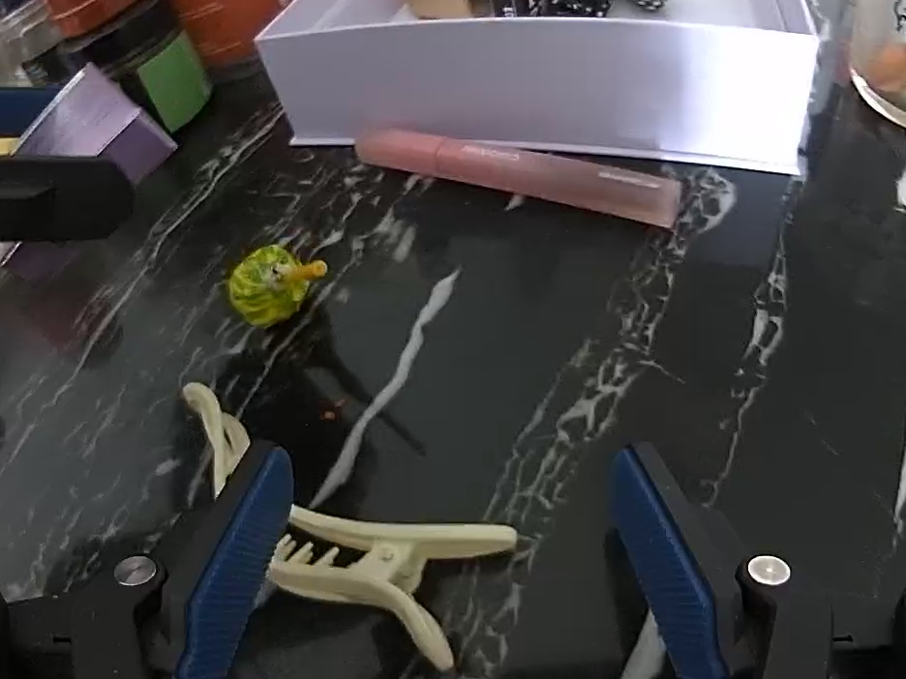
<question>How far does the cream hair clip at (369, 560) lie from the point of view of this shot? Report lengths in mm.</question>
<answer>about 124 mm</answer>
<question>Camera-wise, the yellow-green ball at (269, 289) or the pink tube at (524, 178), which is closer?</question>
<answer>the yellow-green ball</answer>
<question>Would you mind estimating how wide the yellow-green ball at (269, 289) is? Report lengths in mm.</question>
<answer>about 26 mm</answer>
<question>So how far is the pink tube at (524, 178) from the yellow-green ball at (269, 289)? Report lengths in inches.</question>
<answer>about 3.8 in</answer>
